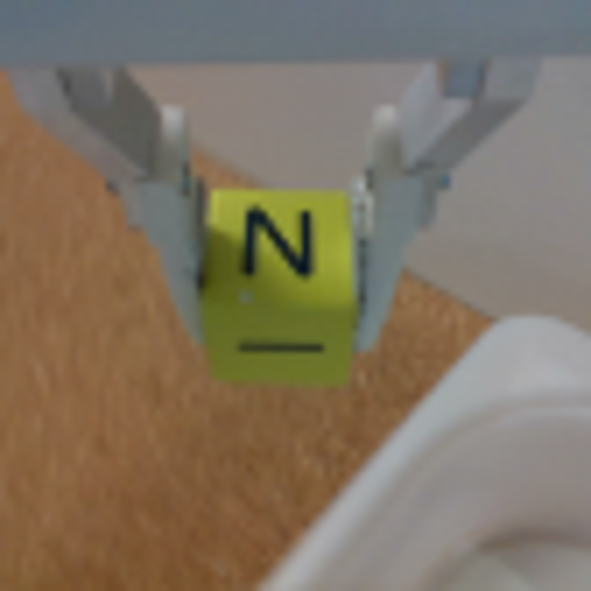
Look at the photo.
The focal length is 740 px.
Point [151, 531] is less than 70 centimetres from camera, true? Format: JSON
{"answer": true}
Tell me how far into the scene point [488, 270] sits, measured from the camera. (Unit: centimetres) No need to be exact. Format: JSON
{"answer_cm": 40}
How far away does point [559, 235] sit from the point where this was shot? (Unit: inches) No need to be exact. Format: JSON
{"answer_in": 14}
